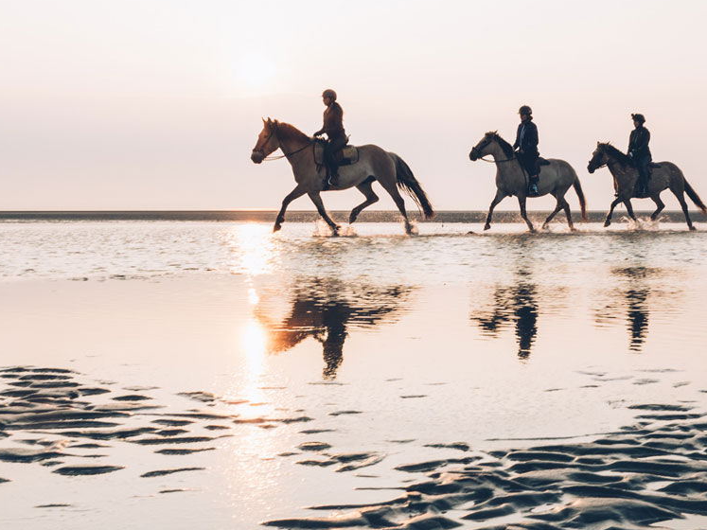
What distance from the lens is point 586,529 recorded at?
4.60m

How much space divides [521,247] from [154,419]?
20482mm

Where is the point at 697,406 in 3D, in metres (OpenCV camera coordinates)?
(2.30, 0.95, 7.27)

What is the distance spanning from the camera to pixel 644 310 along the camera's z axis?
1281 cm

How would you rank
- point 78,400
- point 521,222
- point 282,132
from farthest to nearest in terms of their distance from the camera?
point 521,222
point 282,132
point 78,400

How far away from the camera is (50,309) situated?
13.1 metres

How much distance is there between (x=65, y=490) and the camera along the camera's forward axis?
5.17 m

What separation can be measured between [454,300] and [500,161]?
17856 mm

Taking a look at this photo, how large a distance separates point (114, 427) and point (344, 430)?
4.65ft

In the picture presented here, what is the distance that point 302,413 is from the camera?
6984mm

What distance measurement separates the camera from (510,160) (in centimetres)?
3131

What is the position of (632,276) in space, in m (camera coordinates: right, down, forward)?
(4.61, 0.19, 17.85)

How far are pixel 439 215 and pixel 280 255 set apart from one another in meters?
51.2

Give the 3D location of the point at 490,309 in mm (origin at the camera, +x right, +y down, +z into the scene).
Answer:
(1654, 531, 13005)

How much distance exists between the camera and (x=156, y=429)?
648 centimetres

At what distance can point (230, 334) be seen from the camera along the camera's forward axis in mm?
10701

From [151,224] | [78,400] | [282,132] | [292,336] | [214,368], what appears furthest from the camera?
[151,224]

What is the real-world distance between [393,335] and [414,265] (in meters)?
9.78

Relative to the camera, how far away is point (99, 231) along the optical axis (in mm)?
45874

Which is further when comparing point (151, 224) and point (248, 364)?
point (151, 224)

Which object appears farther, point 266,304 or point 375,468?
point 266,304

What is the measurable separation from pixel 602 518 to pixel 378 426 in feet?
6.83

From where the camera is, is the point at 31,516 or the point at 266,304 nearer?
the point at 31,516
